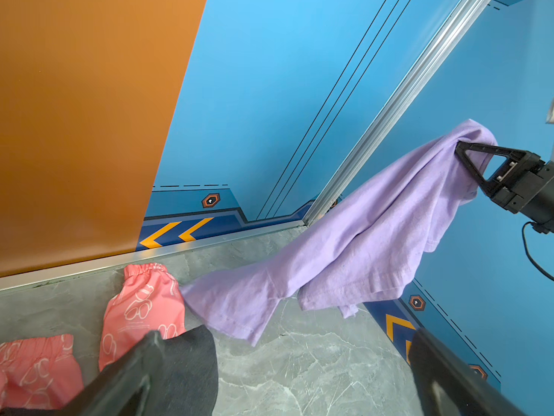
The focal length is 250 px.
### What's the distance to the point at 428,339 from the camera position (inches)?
3.3 inches

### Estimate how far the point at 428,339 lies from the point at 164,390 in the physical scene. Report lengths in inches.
11.0 inches

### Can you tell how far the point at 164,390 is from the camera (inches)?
10.5 inches

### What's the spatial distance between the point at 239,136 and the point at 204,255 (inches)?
11.0 inches

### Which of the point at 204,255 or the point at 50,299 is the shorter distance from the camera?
the point at 50,299

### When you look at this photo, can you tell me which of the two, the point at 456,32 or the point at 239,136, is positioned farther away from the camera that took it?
the point at 456,32

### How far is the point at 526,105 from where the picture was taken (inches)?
20.6 inches

